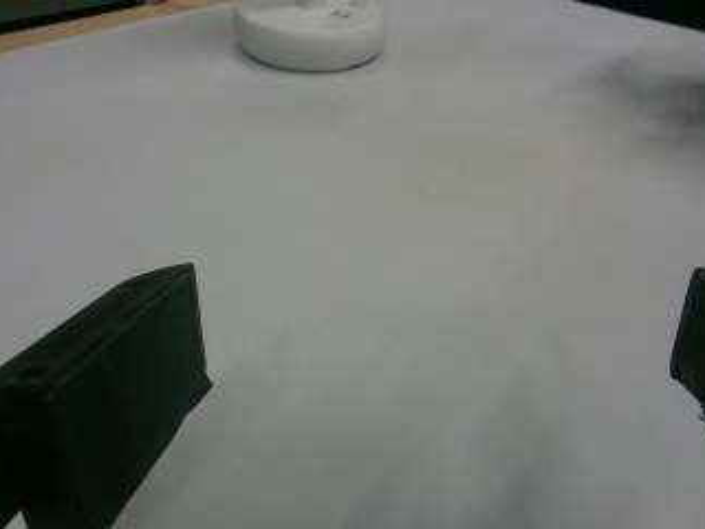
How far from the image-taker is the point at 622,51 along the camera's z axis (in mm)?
415

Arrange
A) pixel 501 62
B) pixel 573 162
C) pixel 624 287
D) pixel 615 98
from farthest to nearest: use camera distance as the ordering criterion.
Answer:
pixel 501 62 > pixel 615 98 > pixel 573 162 > pixel 624 287

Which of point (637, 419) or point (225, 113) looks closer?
point (637, 419)

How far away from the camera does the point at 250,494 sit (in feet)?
0.46

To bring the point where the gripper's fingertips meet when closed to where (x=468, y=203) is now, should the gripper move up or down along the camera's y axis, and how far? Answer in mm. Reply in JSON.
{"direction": "up", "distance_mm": 39}

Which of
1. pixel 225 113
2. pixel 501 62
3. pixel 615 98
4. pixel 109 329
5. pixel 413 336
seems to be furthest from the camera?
pixel 501 62

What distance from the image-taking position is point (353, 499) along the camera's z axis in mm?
139

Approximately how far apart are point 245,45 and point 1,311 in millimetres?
252

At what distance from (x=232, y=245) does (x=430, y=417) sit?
115 mm

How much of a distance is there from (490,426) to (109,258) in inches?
6.58

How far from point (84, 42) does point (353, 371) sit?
14.02 inches

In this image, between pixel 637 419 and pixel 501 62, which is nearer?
pixel 637 419

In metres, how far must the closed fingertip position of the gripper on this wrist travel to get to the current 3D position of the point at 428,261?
0.10

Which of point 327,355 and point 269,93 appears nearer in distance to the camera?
point 327,355

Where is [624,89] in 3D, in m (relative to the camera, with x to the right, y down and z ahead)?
(0.213, -0.137, 0.355)

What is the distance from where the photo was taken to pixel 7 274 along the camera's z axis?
0.664 ft

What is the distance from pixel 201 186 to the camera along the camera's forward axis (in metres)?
0.25

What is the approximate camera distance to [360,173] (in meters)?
0.26

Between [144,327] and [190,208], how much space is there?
6.75 inches

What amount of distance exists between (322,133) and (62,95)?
16.8 cm

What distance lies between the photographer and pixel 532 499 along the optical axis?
5.44 inches

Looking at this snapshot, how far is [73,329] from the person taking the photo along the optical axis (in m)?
0.07

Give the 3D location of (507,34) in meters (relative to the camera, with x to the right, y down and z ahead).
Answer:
(0.145, -0.215, 0.435)

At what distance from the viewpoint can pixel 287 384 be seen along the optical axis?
0.546 feet

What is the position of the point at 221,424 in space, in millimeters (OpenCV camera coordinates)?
(-41, 51, 156)

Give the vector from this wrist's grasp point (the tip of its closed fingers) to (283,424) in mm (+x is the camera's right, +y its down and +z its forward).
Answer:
(-41, 44, 43)

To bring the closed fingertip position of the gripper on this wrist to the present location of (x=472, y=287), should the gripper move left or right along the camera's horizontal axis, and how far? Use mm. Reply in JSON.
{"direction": "right", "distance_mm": 32}
